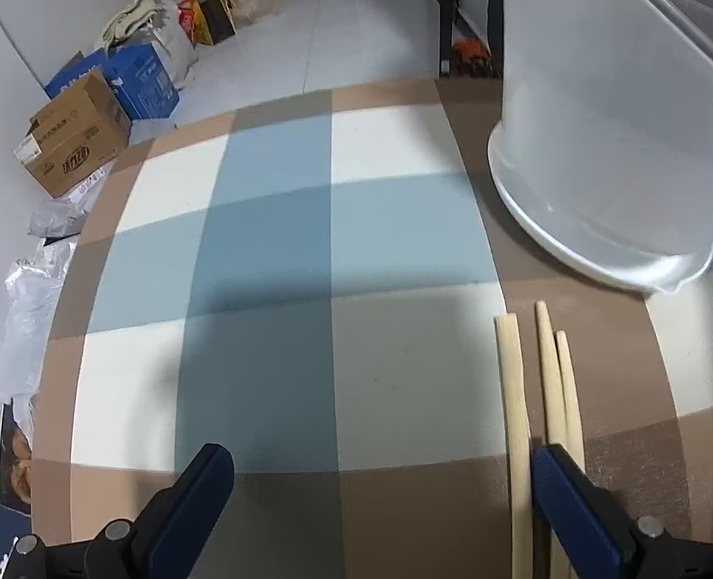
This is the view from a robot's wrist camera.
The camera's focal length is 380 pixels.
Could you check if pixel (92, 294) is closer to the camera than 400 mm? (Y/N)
Y
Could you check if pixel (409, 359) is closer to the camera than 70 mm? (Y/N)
N
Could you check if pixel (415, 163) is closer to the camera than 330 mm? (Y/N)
Y
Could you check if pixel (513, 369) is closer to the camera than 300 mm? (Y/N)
Y
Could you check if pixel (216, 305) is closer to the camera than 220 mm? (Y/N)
Y
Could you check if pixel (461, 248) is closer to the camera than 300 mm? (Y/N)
Y
